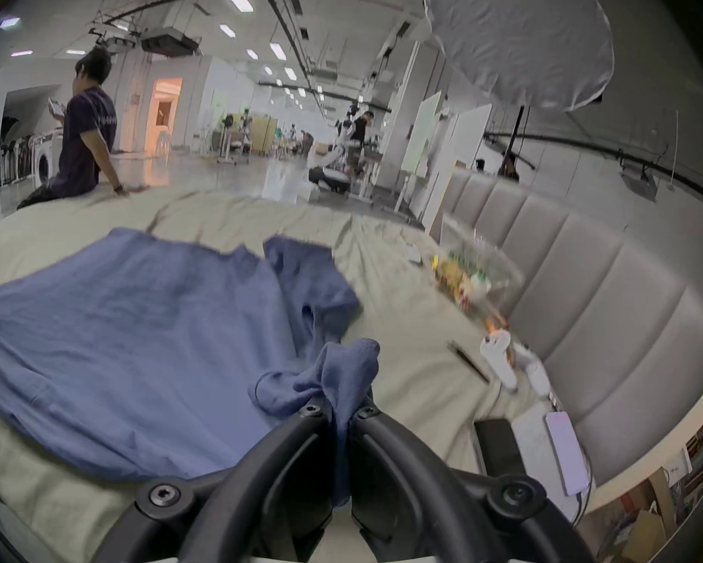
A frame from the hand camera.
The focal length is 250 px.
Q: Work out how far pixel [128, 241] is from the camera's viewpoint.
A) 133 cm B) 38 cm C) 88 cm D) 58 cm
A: B)
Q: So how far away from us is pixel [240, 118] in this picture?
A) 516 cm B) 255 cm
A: A)
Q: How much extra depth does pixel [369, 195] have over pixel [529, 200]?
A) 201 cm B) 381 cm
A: B)
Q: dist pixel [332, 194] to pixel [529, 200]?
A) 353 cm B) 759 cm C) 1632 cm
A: A)
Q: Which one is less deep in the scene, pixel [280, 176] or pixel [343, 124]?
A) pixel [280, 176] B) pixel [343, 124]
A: B)
